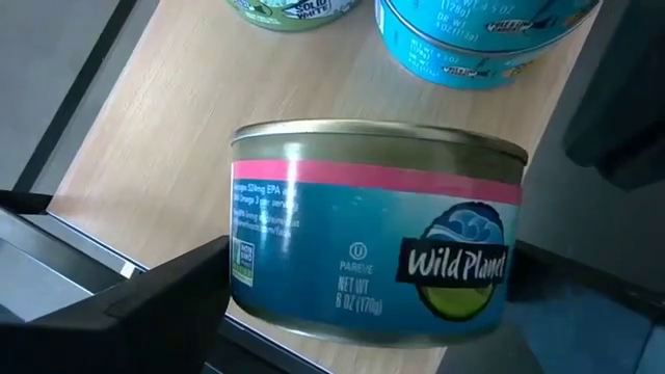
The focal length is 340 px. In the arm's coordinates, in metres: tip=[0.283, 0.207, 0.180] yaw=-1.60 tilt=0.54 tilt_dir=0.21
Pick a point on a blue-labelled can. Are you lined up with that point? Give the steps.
Blue-labelled can: at (458, 68)
Going straight down, the gripper lands at: (366, 248)
Gap right in the image ≈ 0.036 m
Gap up in the image ≈ 0.070 m
Image right, in the arm's axes = (cos(yaw), sin(yaw)) = (cos(-1.60), sin(-1.60)) = (-0.029, -1.000)
Image up, in the arm's axes = (-sin(yaw), cos(yaw)) = (1.000, -0.029)
Move = gap right × image right + gap up × image up = 0.036 × (-0.029, -1.000) + 0.070 × (1.000, -0.029) = (0.069, -0.038) m
Goal = tip + move = (0.283, 0.207) + (0.069, -0.038) = (0.352, 0.169) m
Length of the move = √(0.069² + (-0.038)²) = 0.079 m
Lined up (within 0.02 m)? 0.079 ≥ 0.02, so no
